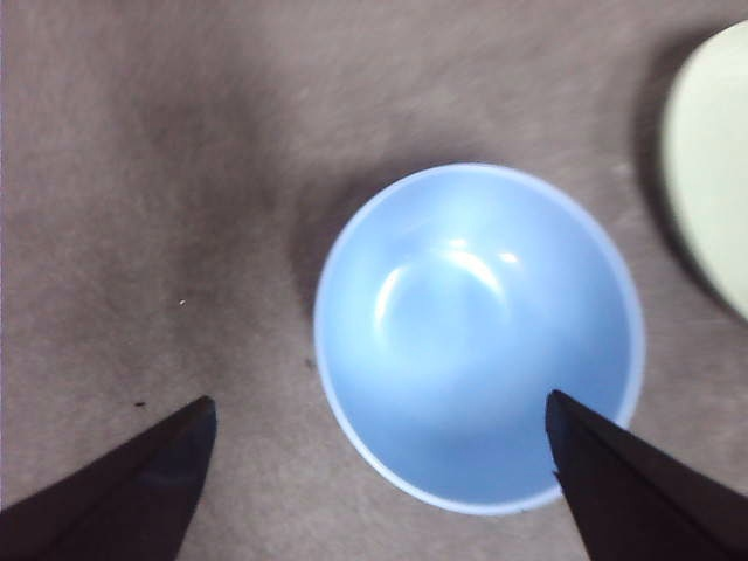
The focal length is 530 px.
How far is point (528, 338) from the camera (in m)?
0.26
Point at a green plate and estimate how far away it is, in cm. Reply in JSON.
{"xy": [705, 125], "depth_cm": 30.9}
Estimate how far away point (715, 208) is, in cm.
30.3
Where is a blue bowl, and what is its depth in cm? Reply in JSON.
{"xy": [476, 295], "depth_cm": 26.0}
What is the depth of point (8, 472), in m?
0.22
